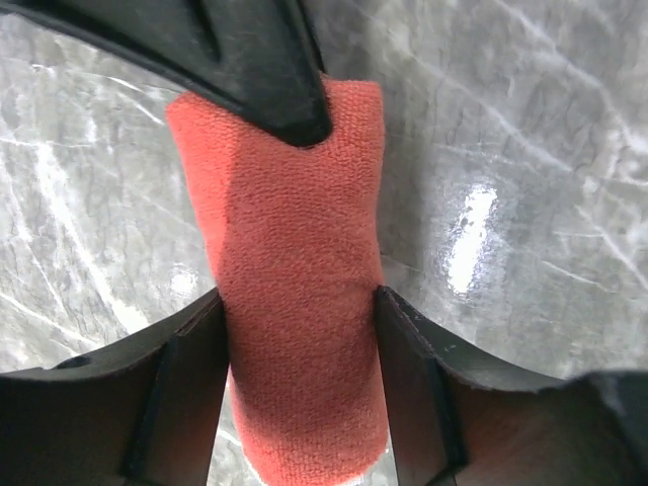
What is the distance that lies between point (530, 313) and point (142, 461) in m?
0.155

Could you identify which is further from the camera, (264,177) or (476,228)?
(476,228)

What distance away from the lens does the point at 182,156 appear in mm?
127

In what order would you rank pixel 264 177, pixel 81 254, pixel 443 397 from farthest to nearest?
1. pixel 81 254
2. pixel 264 177
3. pixel 443 397

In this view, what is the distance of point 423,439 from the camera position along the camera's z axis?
0.265 feet

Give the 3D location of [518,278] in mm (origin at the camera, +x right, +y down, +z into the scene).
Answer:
(82, 14, 165)

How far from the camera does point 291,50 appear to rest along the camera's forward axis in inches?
3.95

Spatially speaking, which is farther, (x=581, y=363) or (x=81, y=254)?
(x=81, y=254)

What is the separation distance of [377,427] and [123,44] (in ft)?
0.456

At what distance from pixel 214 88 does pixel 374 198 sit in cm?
6.0

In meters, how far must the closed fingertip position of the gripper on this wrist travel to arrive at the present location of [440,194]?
0.067

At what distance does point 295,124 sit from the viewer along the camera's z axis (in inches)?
4.40

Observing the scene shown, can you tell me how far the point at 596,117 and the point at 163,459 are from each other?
174 mm

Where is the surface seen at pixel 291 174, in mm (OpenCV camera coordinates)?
(-9, -21, 118)

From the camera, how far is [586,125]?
14.5 cm

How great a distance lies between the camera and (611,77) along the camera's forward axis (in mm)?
140

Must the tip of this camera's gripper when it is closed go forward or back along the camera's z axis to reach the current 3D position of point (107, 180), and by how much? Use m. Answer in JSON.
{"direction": "forward", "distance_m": 0.035}

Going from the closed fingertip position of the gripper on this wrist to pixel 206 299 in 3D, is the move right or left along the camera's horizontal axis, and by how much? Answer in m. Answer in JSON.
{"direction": "left", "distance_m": 0.031}

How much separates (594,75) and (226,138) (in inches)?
5.18

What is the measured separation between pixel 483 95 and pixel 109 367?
0.486 feet

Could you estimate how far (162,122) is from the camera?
0.565 feet

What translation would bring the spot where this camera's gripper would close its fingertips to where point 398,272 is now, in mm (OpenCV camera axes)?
(39, -6, 24)

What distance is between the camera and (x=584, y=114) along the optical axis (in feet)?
0.473

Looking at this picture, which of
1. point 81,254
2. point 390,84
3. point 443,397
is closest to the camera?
point 443,397

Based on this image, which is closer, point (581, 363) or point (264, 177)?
point (264, 177)

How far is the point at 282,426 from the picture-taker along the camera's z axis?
0.129 metres

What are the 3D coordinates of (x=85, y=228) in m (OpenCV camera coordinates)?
(-0.117, -0.009, 0.194)
